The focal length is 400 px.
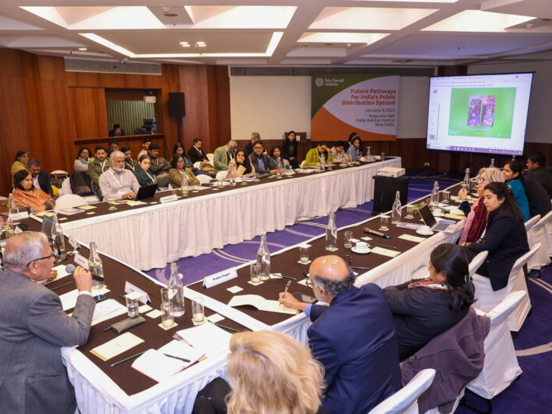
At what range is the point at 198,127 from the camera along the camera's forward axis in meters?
10.6

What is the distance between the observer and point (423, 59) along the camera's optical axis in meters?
10.5

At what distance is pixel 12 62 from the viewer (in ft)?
24.6

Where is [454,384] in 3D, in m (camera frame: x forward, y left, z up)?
(2.06, -0.92, -0.91)

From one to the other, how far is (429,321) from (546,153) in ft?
33.7

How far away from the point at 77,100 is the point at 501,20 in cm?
871

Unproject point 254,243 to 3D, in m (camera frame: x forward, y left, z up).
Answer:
(5.81, 0.31, -0.54)

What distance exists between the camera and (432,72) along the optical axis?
11.9 m

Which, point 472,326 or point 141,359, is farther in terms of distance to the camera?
point 472,326

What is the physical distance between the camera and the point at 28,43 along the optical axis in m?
7.04

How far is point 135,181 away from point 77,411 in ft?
12.1

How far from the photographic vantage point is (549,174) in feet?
18.1

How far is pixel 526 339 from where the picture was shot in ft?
11.4

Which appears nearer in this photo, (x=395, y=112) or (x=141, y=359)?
(x=141, y=359)

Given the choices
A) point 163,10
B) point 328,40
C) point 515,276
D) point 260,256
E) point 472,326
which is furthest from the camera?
point 328,40

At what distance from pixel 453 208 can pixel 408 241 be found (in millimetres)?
1522

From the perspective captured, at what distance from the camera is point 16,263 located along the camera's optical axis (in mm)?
1862

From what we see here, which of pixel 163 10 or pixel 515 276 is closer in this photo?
pixel 515 276

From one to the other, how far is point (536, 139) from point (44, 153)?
1188 centimetres

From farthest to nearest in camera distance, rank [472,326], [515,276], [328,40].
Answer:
[328,40], [515,276], [472,326]

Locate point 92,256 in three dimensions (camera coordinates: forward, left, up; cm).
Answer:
(271, 126, -34)

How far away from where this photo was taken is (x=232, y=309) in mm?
2230

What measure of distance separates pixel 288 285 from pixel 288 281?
100 mm
